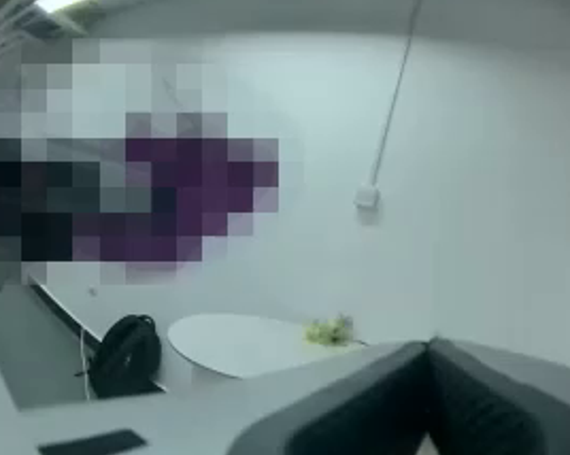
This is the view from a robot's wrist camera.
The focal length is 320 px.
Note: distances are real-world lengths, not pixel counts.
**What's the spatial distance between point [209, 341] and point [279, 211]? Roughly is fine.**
2ft

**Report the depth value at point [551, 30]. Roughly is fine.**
3ft

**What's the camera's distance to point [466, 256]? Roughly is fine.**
4ft

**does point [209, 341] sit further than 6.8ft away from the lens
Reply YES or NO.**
NO

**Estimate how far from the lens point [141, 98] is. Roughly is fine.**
7ft

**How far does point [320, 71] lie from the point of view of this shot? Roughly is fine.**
5ft

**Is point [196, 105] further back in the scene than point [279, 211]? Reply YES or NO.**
YES

